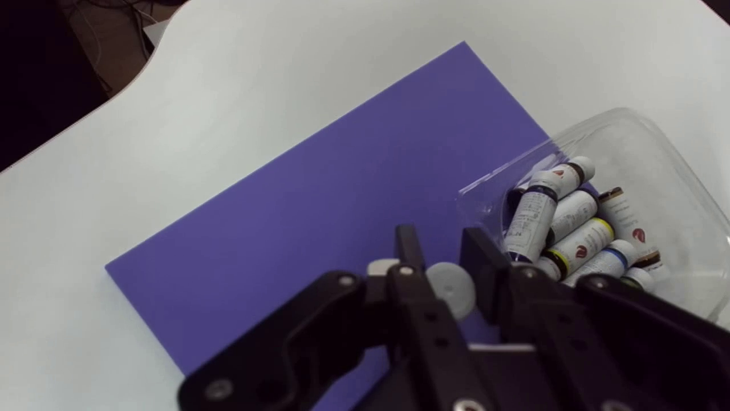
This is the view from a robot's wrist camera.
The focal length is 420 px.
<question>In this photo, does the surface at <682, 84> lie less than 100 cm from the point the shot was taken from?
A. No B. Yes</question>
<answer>B.</answer>
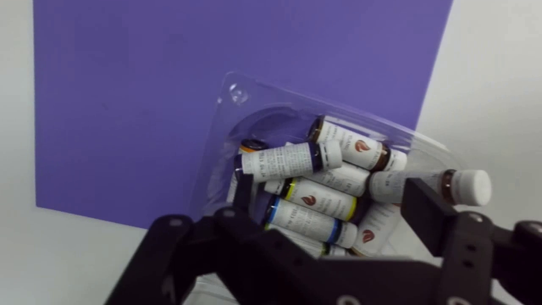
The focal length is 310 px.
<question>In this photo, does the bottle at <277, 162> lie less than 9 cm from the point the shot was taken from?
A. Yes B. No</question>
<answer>B.</answer>
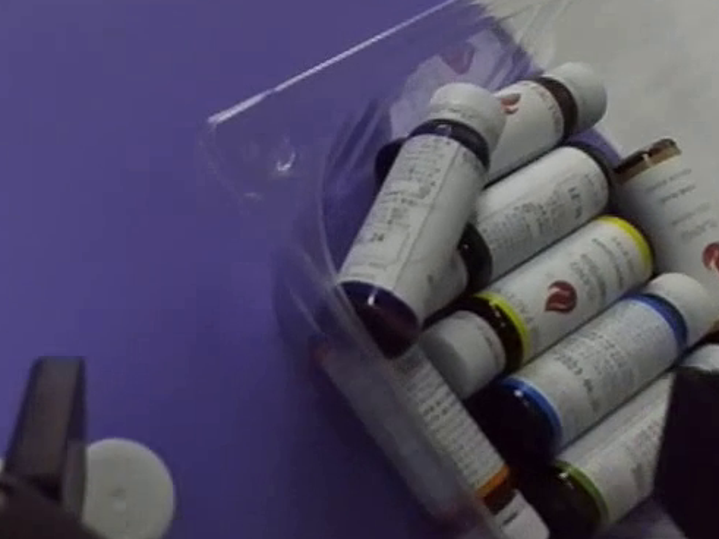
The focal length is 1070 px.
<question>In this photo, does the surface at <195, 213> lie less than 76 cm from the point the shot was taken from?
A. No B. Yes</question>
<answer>B.</answer>
